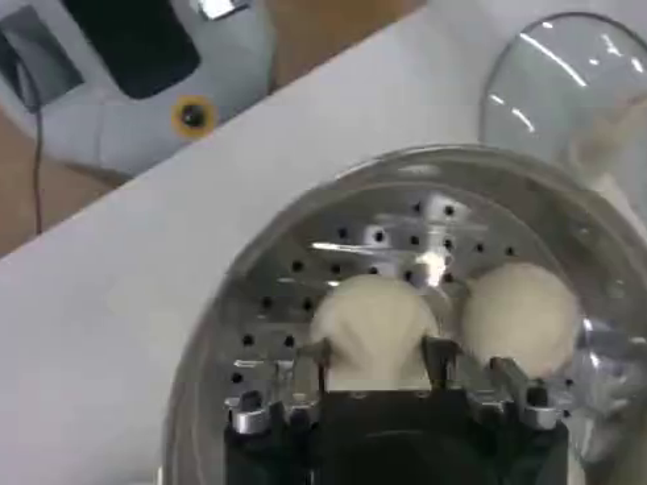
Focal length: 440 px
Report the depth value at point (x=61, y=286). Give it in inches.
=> 15.1
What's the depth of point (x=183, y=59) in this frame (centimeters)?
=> 97.7
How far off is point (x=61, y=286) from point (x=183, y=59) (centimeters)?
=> 73.8
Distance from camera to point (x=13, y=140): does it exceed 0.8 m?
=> Yes
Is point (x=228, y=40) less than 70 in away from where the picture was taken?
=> Yes
